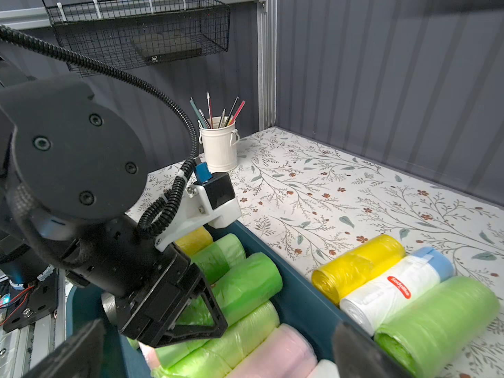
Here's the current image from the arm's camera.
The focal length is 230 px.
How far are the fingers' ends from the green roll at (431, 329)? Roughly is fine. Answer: 10 inches
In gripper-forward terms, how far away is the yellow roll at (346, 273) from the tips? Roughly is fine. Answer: 7 inches
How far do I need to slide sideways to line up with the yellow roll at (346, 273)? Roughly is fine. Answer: 6 inches right
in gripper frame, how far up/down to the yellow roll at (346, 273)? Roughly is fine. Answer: 5 inches down
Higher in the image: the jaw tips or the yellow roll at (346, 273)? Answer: the yellow roll at (346, 273)
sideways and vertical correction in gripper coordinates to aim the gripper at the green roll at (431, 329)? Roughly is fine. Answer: 8 inches right / 5 inches down
